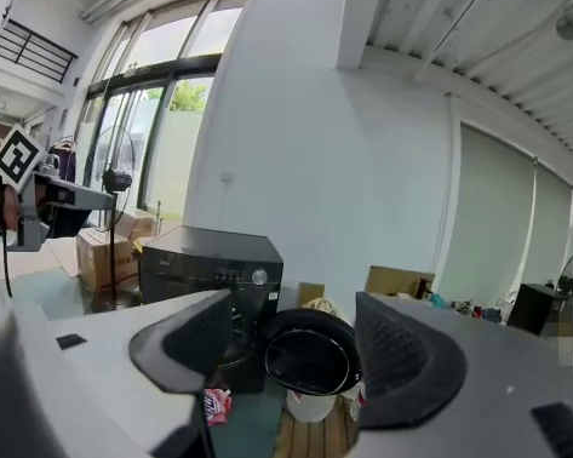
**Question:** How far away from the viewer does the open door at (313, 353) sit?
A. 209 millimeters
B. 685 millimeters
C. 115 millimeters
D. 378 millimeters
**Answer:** B

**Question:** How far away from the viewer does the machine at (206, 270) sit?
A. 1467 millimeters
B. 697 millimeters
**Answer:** B

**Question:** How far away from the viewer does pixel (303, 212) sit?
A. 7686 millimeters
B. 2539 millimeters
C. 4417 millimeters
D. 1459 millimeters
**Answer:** D

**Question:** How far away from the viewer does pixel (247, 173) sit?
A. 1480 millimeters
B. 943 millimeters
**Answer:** A

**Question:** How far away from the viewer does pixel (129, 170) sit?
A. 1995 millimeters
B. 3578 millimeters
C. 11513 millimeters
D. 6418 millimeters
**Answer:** A

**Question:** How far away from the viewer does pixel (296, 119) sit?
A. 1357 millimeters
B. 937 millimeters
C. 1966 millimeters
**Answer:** A

